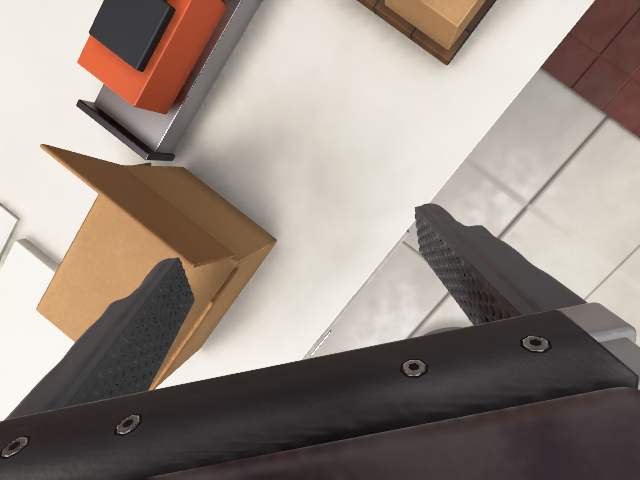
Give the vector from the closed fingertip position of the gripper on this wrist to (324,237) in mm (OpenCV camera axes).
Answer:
(15, -10, 309)

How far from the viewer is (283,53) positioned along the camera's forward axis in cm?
46.6

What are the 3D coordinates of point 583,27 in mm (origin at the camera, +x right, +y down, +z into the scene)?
(686, -553, 1019)

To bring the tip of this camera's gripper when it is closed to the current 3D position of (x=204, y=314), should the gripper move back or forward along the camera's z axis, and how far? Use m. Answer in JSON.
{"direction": "forward", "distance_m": 0.124}

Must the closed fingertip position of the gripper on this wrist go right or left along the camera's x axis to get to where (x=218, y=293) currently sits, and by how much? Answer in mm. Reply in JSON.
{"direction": "left", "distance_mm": 75}

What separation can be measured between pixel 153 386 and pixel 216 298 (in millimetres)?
97

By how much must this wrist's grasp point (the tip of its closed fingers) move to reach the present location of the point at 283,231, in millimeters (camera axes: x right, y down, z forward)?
(-38, -18, 318)

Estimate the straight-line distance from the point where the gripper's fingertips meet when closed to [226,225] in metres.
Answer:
0.271

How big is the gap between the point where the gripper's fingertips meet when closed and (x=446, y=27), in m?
0.297

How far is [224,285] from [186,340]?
0.054 meters

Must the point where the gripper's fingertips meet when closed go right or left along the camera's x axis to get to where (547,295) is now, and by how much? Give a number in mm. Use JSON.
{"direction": "right", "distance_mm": 64}

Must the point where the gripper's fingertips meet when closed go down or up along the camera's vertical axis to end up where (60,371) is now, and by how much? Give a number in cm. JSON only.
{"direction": "down", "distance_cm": 3.0}

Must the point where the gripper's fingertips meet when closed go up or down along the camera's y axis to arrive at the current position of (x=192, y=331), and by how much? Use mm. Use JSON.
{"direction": "down", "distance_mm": 66}

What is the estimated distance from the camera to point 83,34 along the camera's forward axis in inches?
20.14

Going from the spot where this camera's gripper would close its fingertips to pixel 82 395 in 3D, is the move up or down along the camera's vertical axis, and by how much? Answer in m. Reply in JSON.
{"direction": "down", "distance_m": 0.033}

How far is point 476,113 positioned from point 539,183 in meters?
0.808

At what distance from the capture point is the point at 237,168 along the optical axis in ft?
1.644

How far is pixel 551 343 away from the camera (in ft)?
0.214

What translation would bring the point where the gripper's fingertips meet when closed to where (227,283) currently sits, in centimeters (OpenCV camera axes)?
(-7.3, 3.1, 15.9)

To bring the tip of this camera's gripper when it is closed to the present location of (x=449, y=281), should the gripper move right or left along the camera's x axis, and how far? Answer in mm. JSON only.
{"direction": "right", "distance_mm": 57}
